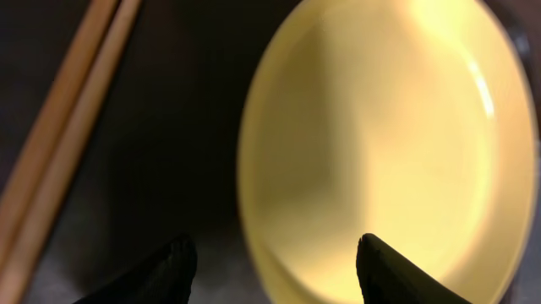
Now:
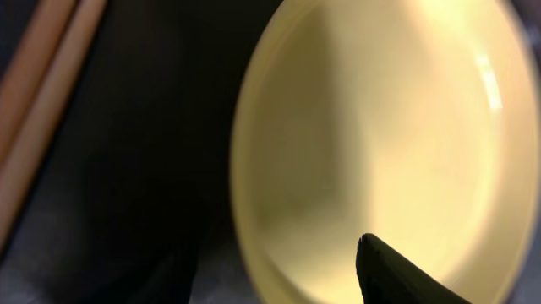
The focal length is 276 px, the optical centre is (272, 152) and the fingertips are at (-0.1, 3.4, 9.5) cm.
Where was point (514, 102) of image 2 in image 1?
[506, 107]
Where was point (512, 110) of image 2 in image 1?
[504, 114]
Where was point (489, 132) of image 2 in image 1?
[484, 134]
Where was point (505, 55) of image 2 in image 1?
[494, 63]
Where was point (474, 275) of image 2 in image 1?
[473, 276]
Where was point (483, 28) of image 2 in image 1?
[472, 38]
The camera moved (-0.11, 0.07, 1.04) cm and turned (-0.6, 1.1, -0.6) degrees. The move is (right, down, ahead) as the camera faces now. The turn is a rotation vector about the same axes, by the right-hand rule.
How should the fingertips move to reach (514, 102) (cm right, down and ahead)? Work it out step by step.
In image 1: (506, 107)
Lens distortion: small
Without the rotation = (506, 107) rotated by (0.6, -1.1, 0.6) degrees = (498, 107)
Parallax in x = 498 − 514 = -16 px
Pixels from centre = 498 − 272 = 226 px
Depth = (focal length × move right − pixels from centre × move ahead) ÷ parallax = (276 × (-0.11) − 226 × 1.04) ÷ (-16) = (-30.36 − 235.04) ÷ (-16) = -265.4 ÷ (-16) = 16.6 cm
Right of the camera ≈ 14.8 cm
Down from the camera ≈ -3.1 cm
Offset = (right, down, depth) − fingertips = (14.8, -3.1, 16.6) − (-0.1, 3.4, 9.5) = (14.9, -6.5, 7.1) cm
Between the fingers? no
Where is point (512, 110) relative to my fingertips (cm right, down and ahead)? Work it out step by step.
In image 1: (504, 114)
Lens distortion: small
Without the rotation = (504, 114) rotated by (0.6, -1.1, 0.6) degrees = (496, 114)
Parallax in x = 496 − 512 = -16 px
Pixels from centre = 496 − 272 = 224 px
Depth = (focal length × move right − pixels from centre × move ahead) ÷ parallax = (276 × (-0.11) − 224 × 1.04) ÷ (-16) = (-30.36 − 232.96) ÷ (-16) = -263.32 ÷ (-16) = 16.5 cm
Right of the camera ≈ 14.6 cm
Down from the camera ≈ -2.6 cm
Offset = (right, down, depth) − fingertips = (14.6, -2.6, 16.5) − (-0.1, 3.4, 9.5) = (14.7, -6.0, 7.0) cm
Between the fingers? no
